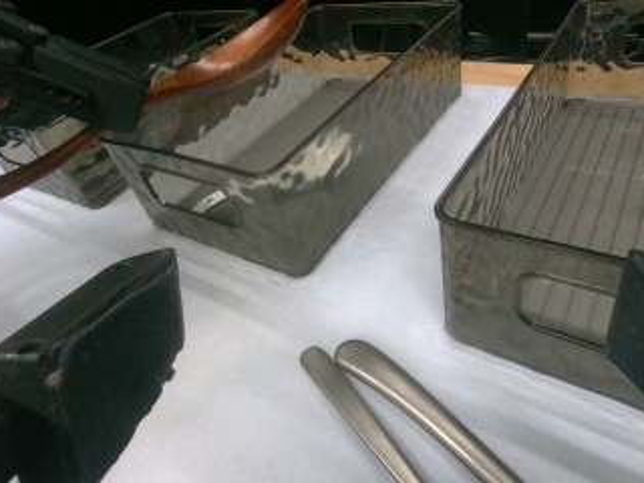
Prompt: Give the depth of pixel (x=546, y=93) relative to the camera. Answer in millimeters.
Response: The camera is 272 mm from pixel (x=546, y=93).

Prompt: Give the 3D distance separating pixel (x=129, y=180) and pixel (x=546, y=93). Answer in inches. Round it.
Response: Looks like 11 in.

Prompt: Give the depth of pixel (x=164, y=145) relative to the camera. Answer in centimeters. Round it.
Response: 34 cm from the camera.

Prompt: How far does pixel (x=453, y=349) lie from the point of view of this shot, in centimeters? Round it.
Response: Close to 21 cm.

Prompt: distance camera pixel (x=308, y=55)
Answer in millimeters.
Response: 438 mm or so.

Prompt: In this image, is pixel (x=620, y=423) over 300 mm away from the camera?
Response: No.

